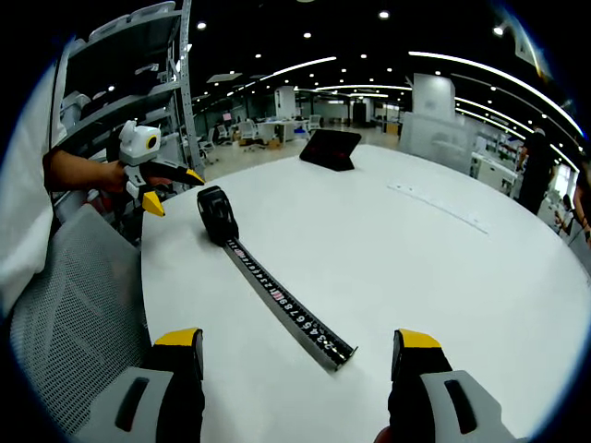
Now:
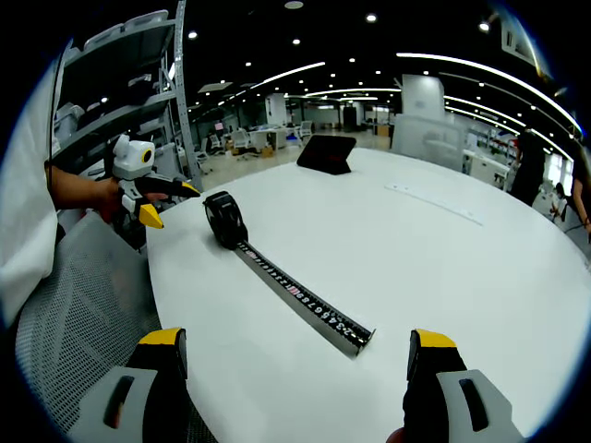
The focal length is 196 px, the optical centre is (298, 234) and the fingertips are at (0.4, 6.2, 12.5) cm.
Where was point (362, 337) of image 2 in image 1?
[343, 353]
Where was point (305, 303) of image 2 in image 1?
[287, 310]
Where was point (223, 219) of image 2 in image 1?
[213, 215]
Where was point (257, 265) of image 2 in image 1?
[243, 265]
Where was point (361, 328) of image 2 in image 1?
[343, 343]
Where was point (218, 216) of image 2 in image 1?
[208, 212]
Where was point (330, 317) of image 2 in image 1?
[311, 328]
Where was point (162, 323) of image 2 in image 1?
[148, 317]
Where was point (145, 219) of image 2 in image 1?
[148, 206]
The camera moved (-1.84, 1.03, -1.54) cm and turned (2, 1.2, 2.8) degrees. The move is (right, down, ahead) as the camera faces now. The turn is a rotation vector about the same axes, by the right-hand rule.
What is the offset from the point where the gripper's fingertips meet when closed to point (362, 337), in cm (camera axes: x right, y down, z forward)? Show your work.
In image 1: (343, 353)
Lens distortion: too large to triangulate
Depth: about 15.7 cm
Right of the camera: about 6.0 cm
Down from the camera: about 9.6 cm
Offset = (right, down, depth) - fingertips = (6.0, 9.6, 15.7) - (0.4, 6.2, 12.5) = (5.6, 3.4, 3.2) cm
Is that point where the fingertips would close? no
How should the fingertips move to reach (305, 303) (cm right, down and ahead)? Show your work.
In image 1: (287, 310)
Lens distortion: small
Without the rotation = (287, 310) rotated by (-2, -1.2, -2.8) degrees = (287, 319)
Parallax in x = 287 - 305 = -18 px
Pixels from centre = 287 - 298 = -11 px
Depth = (focal length * move right - pixels from centre * move ahead) / parallax = (196 * (-1.84) - (-11) * (-1.54)) / (-18) = (-360.64 - 16.94) / (-18) = -377.58 / (-18) = 21.0 cm
Right of the camera: about 0.8 cm
Down from the camera: about 7.7 cm
Offset = (right, down, depth) - fingertips = (0.8, 7.7, 21.0) - (0.4, 6.2, 12.5) = (0.4, 1.5, 8.5) cm
Is that point where the fingertips would close? no
